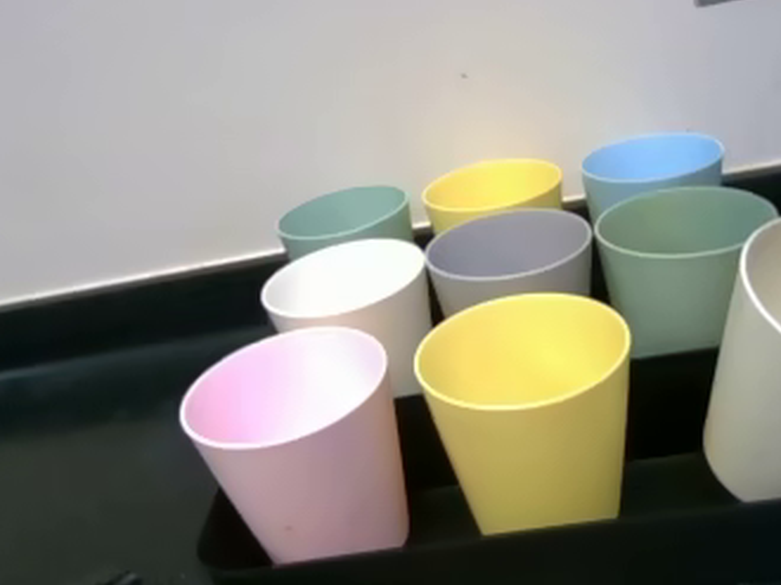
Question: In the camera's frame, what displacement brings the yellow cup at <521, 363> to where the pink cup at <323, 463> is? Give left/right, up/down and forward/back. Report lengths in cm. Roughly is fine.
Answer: left by 7 cm, down by 3 cm, back by 4 cm

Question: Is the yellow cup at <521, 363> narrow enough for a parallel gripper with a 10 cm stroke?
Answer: yes

